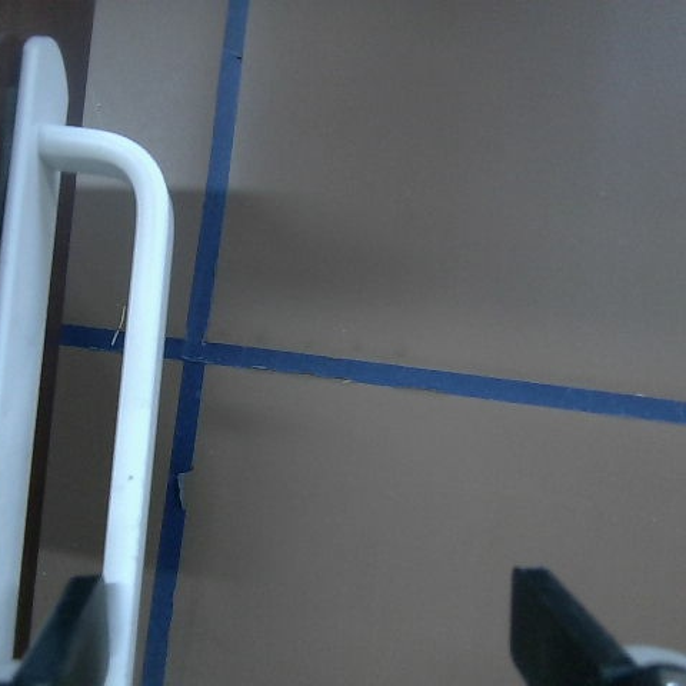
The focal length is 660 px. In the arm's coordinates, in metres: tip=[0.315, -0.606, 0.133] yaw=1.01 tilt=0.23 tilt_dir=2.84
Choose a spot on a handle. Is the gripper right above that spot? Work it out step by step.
Handle: at (47, 149)
Where the gripper would land: (303, 513)
Gap right in the picture ≈ -0.055 m
Gap up in the picture ≈ 0.101 m
Picture right, in the arm's axes = (cos(yaw), sin(yaw)) = (cos(1.01), sin(1.01)) = (0.532, 0.847)
Picture up, in the arm's axes = (-sin(yaw), cos(yaw)) = (-0.847, 0.532)
Move = gap right × picture right + gap up × picture up = -0.055 × (0.532, 0.847) + 0.101 × (-0.847, 0.532) = (-0.115, 0.007) m
Target = tip + move = (0.315, -0.606) + (-0.115, 0.007) = (0.200, -0.599) m
Distance to move = √((-0.115)² + 0.007²) = 0.115 m
Lined up (within 0.02 m)? 0.115 ≥ 0.02, so no
